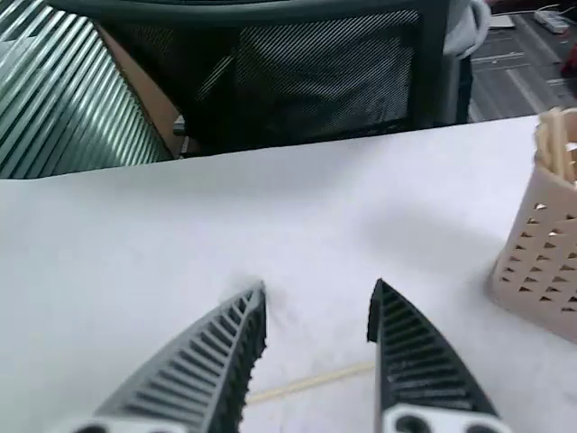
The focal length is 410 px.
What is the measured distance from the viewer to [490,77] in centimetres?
168.8

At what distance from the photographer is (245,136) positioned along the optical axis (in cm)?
69.4

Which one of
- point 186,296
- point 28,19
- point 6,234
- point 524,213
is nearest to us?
point 524,213

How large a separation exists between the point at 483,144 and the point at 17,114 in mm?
800

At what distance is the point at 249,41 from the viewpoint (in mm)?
535

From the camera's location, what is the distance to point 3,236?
1.608ft

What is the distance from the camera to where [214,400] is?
0.278 ft

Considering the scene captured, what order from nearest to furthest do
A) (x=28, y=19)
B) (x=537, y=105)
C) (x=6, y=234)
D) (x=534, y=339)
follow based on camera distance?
(x=534, y=339)
(x=6, y=234)
(x=28, y=19)
(x=537, y=105)

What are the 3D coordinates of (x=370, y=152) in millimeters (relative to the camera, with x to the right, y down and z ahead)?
(100, -79, 495)

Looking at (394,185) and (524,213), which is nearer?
(524,213)

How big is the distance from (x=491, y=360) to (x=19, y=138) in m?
0.842

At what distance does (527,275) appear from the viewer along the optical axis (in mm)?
309

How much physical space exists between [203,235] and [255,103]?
268 mm

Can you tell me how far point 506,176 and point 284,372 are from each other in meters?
0.311

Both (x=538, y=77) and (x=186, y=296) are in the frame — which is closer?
(x=186, y=296)

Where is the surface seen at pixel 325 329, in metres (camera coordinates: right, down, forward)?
(0.033, 0.099, 0.358)

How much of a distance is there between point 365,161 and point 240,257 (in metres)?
0.190

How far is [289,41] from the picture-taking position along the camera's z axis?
528mm

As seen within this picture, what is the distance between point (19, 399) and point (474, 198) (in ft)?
1.549

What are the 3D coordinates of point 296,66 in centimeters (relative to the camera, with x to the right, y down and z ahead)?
(1.0, -20.7, 56.0)

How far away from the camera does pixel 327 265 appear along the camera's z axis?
401 millimetres

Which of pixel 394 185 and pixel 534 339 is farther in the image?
pixel 394 185

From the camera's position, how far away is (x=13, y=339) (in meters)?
0.395
